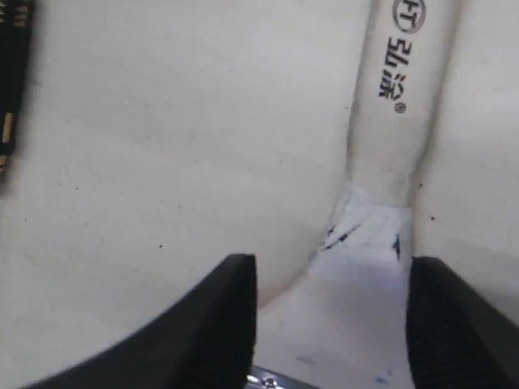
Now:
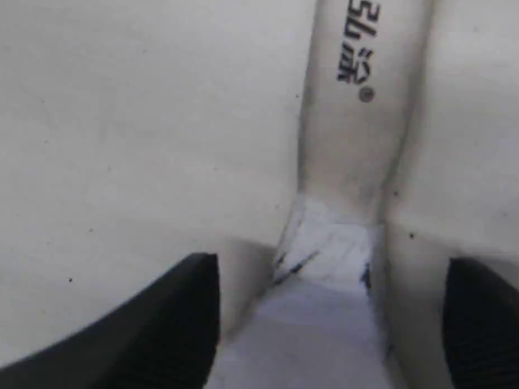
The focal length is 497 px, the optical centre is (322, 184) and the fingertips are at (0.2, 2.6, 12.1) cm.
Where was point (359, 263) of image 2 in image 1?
[391, 234]
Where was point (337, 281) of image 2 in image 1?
[374, 247]
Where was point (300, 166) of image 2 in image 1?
[348, 160]
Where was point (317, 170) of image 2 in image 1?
[361, 163]
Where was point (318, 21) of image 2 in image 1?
[365, 54]
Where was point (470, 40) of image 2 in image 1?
[480, 70]
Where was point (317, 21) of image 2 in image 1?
[365, 55]
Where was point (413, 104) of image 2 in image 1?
[435, 117]
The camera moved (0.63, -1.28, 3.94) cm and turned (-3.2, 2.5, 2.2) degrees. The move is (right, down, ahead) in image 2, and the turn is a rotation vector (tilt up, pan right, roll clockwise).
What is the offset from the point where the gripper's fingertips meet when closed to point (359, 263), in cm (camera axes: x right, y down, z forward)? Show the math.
In image 1: (391, 234)
Lens distortion: small
With the camera's turn undone = (391, 234) rotated by (3.2, -2.5, -2.2) degrees = (370, 204)
Disparity in y = 204 - 263 = -59 px
Pixels from centre = 204 - 184 = 20 px
Depth = (focal length × move down - pixels from centre × move ahead) / disparity = (497 × (-1.28) - 20 × 3.94) / (-59) = (-636.16 - 78.8) / (-59) = -714.96 / (-59) = 12.1 cm
Right of the camera = (x - centre x) × depth / focal length = (359 - 322) × 12.1 / 497 = 0.9 cm
Down from the camera = (y - centre y) × depth / focal length = (263 - 184) × 12.1 / 497 = 1.9 cm
Offset = (right, down, depth) - fingertips = (0.9, 1.9, 12.1) - (0.2, 2.6, 12.1) = (0.7, -0.7, 0.0) cm
Would the fingertips close on that exact spot? yes
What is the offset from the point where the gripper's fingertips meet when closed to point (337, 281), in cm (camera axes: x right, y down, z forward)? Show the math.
In image 1: (374, 247)
Lens distortion: small
With the camera's turn undone = (374, 247) rotated by (3.2, -2.5, -2.2) degrees = (354, 217)
Disparity in y = 217 - 281 = -64 px
Pixels from centre = 217 - 184 = 33 px
Depth = (focal length × move down - pixels from centre × move ahead) / disparity = (497 × (-1.28) - 33 × 3.94) / (-64) = (-636.16 - 130.02) / (-64) = -766.18 / (-64) = 12.0 cm
Right of the camera = (x - centre x) × depth / focal length = (337 - 322) × 12.0 / 497 = 0.4 cm
Down from the camera = (y - centre y) × depth / focal length = (281 - 184) × 12.0 / 497 = 2.3 cm
Offset = (right, down, depth) - fingertips = (0.4, 2.3, 12.0) - (0.2, 2.6, 12.1) = (0.2, -0.3, -0.1) cm
Would the fingertips close on that exact spot? yes
